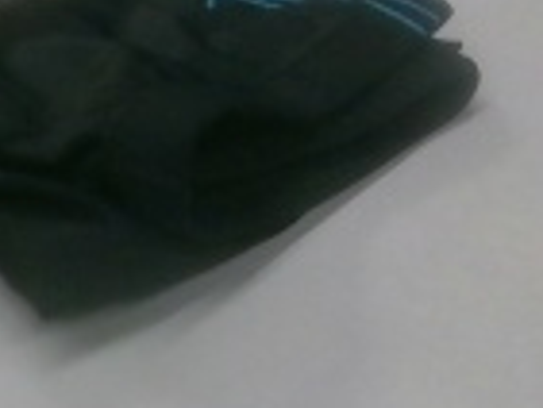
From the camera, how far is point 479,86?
0.326m

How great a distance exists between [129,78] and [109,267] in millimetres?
57

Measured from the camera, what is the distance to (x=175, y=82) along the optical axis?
0.792 feet

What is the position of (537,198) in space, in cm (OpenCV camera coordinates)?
(7.9, -0.1, 27.3)

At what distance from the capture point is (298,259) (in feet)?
0.799

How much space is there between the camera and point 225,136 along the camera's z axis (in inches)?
9.16

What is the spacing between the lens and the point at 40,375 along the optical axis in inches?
8.00

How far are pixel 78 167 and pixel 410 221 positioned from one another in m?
0.102

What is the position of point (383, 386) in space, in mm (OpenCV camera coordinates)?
(26, 45, 208)

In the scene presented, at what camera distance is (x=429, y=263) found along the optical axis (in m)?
0.246

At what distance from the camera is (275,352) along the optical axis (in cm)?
21.5

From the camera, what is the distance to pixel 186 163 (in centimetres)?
21.4

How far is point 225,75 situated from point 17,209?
85 mm

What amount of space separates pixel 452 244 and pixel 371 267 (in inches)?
1.05

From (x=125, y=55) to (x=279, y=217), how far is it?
6.7 cm

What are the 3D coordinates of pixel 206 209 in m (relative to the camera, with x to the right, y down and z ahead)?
(-0.019, 0.002, 0.227)

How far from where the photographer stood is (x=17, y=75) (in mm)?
266

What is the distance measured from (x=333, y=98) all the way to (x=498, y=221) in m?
0.062
